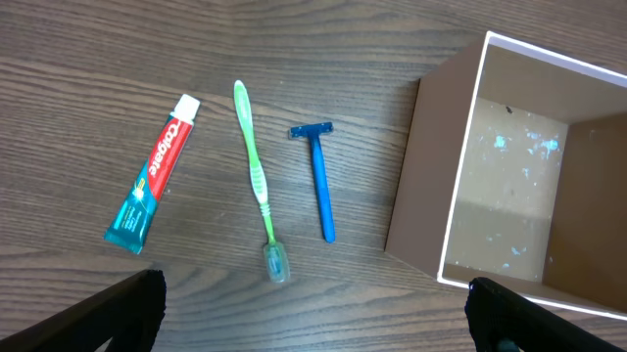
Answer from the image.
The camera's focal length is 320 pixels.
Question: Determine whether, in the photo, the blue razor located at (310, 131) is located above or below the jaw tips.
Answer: Above

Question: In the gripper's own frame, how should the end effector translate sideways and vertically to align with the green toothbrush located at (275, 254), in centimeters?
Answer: 3.3 centimeters left, 11.3 centimeters down

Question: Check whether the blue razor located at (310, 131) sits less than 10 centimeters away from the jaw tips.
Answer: No

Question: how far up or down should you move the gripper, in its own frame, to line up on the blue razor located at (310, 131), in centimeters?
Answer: 2.1 centimeters down

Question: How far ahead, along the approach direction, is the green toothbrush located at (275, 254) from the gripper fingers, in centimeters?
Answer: 15.1 centimeters

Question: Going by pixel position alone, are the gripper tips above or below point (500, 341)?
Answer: Above

